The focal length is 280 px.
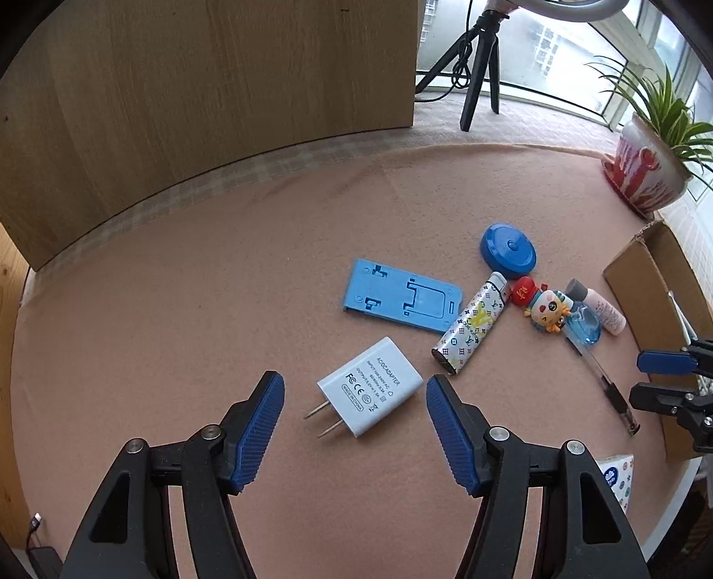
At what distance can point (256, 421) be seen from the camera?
0.267ft

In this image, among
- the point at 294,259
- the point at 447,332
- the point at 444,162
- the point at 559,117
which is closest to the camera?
the point at 447,332

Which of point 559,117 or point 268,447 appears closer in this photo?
point 268,447

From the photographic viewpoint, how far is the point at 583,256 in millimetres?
220

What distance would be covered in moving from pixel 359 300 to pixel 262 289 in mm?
67

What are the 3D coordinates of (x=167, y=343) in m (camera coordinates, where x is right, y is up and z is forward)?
(-0.132, -0.036, 0.161)

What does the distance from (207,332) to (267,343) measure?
4.5 cm

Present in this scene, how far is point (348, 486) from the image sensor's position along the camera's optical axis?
12.8 centimetres

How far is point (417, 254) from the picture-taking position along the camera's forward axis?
0.20 m

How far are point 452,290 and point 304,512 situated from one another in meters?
0.17

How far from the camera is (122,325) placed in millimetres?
165

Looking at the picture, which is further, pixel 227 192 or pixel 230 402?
pixel 227 192

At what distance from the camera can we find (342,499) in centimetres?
12.4

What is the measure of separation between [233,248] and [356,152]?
161 millimetres

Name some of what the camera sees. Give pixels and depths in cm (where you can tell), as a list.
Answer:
- white AC adapter (370,393): 13.4 cm
- potted plant (641,169)
- blue phone stand (402,297): 18.0 cm

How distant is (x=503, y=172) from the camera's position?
269 millimetres

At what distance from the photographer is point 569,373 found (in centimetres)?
16.2

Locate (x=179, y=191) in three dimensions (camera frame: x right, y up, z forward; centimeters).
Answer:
(-18.2, 10.4, 23.7)
